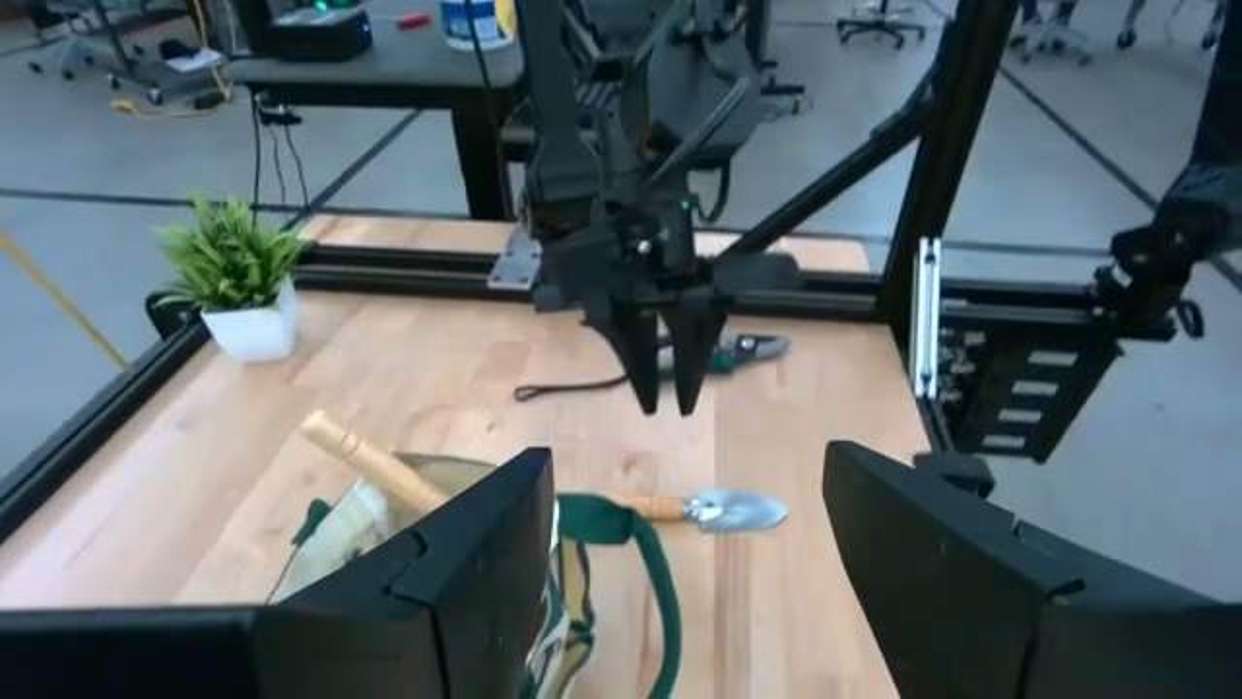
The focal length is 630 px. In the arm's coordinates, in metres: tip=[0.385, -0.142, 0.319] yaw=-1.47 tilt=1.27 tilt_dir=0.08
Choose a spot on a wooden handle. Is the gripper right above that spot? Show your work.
Wooden handle: pixel (363, 457)
Going straight down, the gripper lands: below the picture
Offset right in the picture ≈ -0.141 m
Offset up in the picture ≈ 0.156 m
Picture right, in the arm's axes = (cos(yaw), sin(yaw)) = (cos(-1.47), sin(-1.47)) = (0.101, -0.995)
Picture up, in the arm's axes = (-sin(yaw), cos(yaw)) = (0.995, 0.101)
Move = offset right · picture right + offset up · picture up = -0.141 · (0.101, -0.995) + 0.156 · (0.995, 0.101) = (0.141, 0.156) m
Target = tip + move = (0.385, -0.142) + (0.141, 0.156) = (0.526, 0.014) m
Length of the move = √(0.141² + 0.156²) = 0.210 m
Lined up (within 0.02 m)? 0.210 ≥ 0.02, so no
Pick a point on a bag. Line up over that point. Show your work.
Bag: pixel (346, 527)
Going straight down, the gripper lands: below the picture
Offset right in the picture ≈ -0.147 m
Offset up in the picture ≈ 0.128 m
Picture right, in the arm's axes = (cos(yaw), sin(yaw)) = (cos(-1.47), sin(-1.47)) = (0.101, -0.995)
Picture up, in the arm's axes = (-sin(yaw), cos(yaw)) = (0.995, 0.101)
Move = offset right · picture right + offset up · picture up = -0.147 · (0.101, -0.995) + 0.128 · (0.995, 0.101) = (0.113, 0.159) m
Target = tip + move = (0.385, -0.142) + (0.113, 0.159) = (0.498, 0.017) m
Length of the move = √(0.113² + 0.159²) = 0.195 m
Lined up already (within 0.02 m)? 0.195 ≥ 0.02, so no
